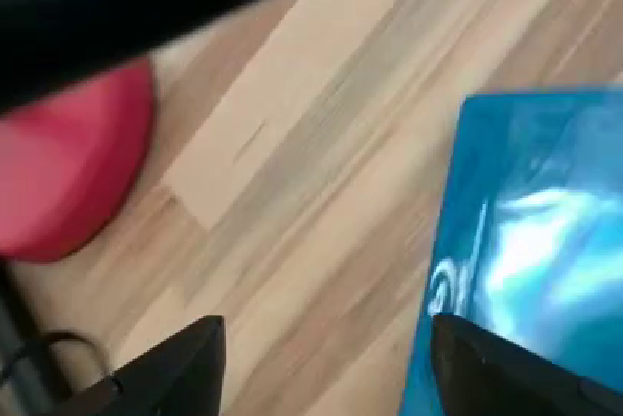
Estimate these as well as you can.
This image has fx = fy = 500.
(1) I'm aiming for the blue case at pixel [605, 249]: left or right from here?
Solution: Right.
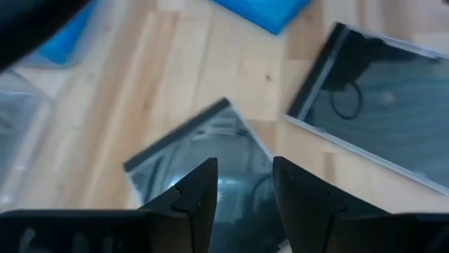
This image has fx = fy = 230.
(2) I'm aiming for the blue case at pixel [270, 13]: left or right from here?
Solution: Right.
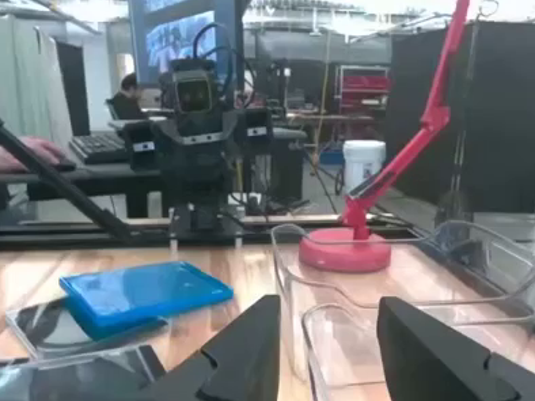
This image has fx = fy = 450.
(3) I'm aiming for the blue case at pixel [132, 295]: left or right from here?
Solution: Left.
